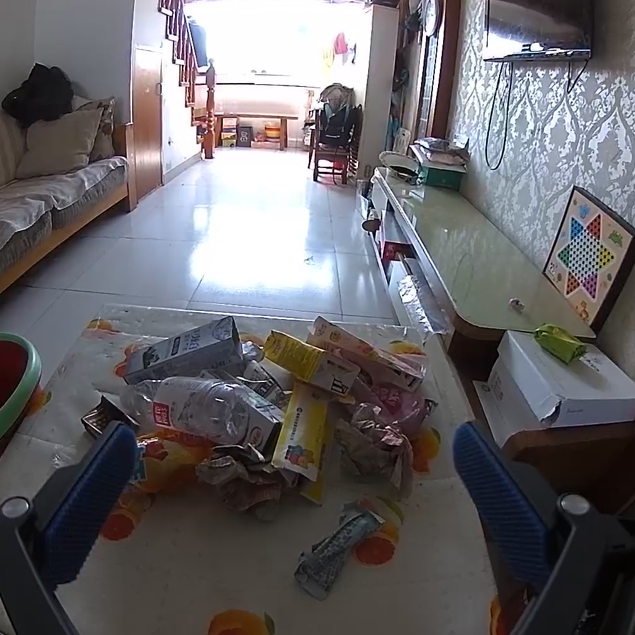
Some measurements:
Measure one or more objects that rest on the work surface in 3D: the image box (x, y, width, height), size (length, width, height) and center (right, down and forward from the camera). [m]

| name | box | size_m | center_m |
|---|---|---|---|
| crumpled silver wrapper | [295, 502, 88, 98] | [0.086, 0.038, 0.027] | [0.019, 0.203, 0.296] |
| crumpled silver wrapper | [196, 445, 90, 76] | [0.075, 0.040, 0.068] | [-0.067, 0.151, 0.324] |

